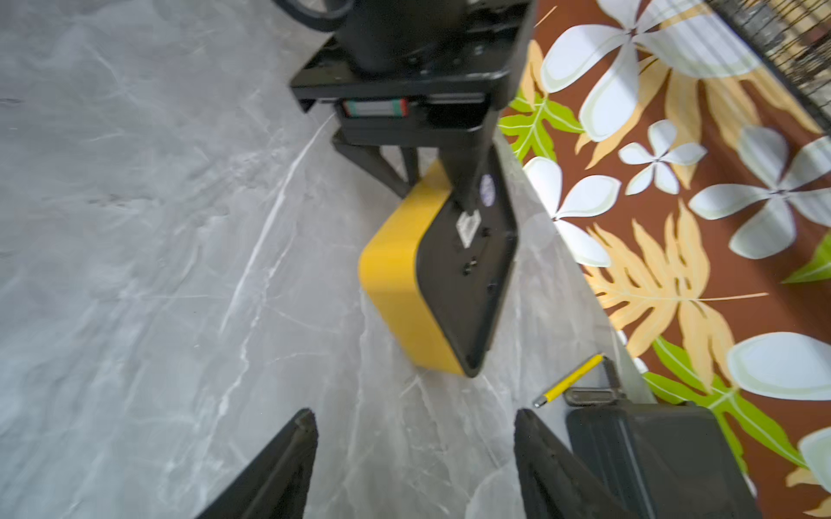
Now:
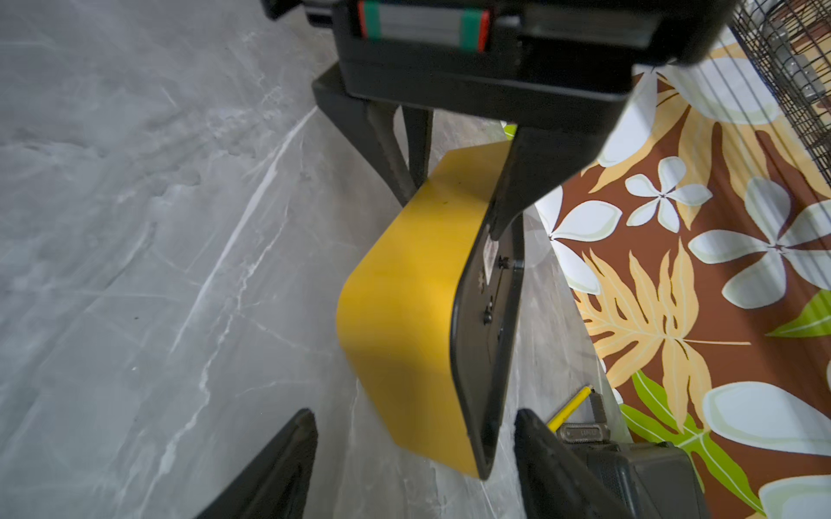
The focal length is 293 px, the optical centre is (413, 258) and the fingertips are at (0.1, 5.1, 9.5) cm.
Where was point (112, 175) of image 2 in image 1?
[169, 216]
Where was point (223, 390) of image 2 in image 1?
[258, 360]
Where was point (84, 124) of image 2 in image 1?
[148, 184]
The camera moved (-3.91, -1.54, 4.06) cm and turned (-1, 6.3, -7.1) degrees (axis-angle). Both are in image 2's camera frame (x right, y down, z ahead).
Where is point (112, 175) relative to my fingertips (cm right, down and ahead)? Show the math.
Match in image 1: (169, 216)
Lens distortion: small
Without the rotation = (169, 216) rotated by (1, -6.3, 7.1) degrees = (116, 171)
Disparity in x = 116 − 112 = 4 px, too small to triangulate
Estimated depth ≈ 14.6 cm
Right of the camera ≈ -15.1 cm
Down from the camera ≈ -3.9 cm
From the fingertips = (right, down, depth) − fingertips = (-15.1, -3.9, 14.6) − (0.1, 5.1, 9.5) = (-15.2, -9.0, 5.1) cm
If I closed now, would that point be between the fingertips? no
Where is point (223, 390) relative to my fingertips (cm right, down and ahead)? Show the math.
Match in image 1: (258, 360)
Lens distortion: small
Without the rotation = (258, 360) rotated by (1, -6.3, 7.1) degrees = (203, 338)
Disparity in y = 338 − 390 = -52 px
Pixels from centre = 338 − 258 = 80 px
Depth = (focal length × move down − pixels from centre × move ahead) ÷ disparity = (293 × (-1.54) − 80 × 4.06) ÷ (-52) = (-451.22 − 324.8) ÷ (-52) = -776.02 ÷ (-52) = 14.9 cm
Right of the camera ≈ -9.7 cm
Down from the camera ≈ 6.3 cm
From the fingertips = (right, down, depth) − fingertips = (-9.7, 6.3, 14.9) − (0.1, 5.1, 9.5) = (-9.8, 1.2, 5.4) cm
If I closed now, would that point be between the fingertips? no
